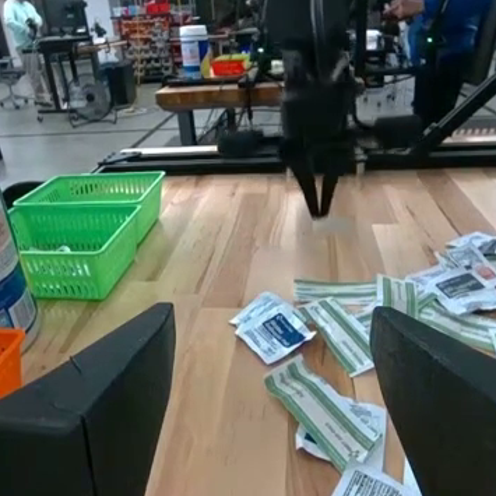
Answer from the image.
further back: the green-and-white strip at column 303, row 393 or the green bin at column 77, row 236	the green bin
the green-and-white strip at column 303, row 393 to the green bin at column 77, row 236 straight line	33.9 cm
